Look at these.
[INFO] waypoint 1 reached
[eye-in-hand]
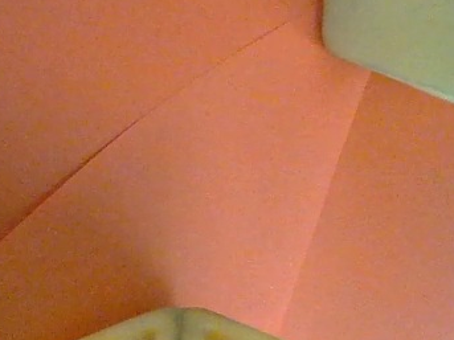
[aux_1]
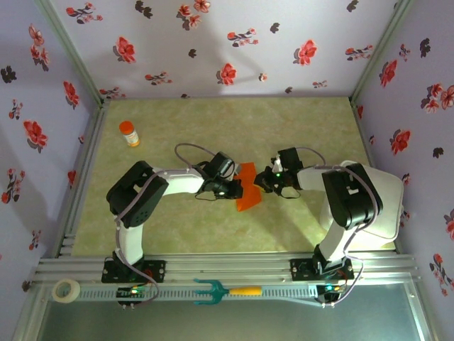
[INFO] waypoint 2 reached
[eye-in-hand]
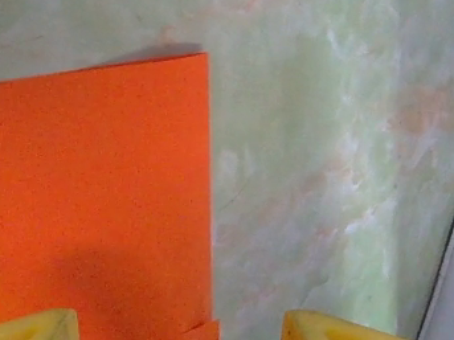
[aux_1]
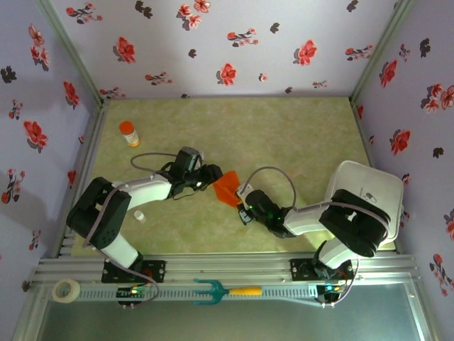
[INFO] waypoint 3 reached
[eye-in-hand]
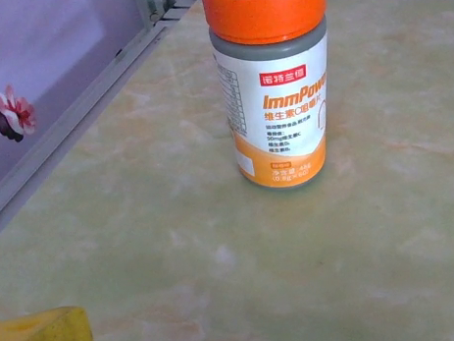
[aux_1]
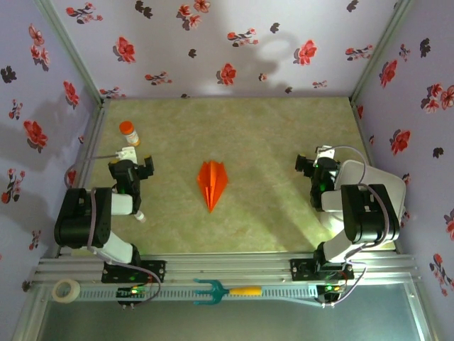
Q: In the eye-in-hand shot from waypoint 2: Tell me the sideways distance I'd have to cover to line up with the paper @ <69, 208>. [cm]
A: left: 3.1 centimeters
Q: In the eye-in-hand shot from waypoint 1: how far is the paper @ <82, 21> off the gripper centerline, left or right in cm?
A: left: 1.4 centimeters
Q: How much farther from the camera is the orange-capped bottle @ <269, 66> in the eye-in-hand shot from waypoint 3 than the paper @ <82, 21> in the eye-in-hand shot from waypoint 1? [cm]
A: 9.0 centimeters
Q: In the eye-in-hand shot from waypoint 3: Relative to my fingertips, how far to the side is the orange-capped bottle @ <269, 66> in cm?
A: left: 0.6 centimeters
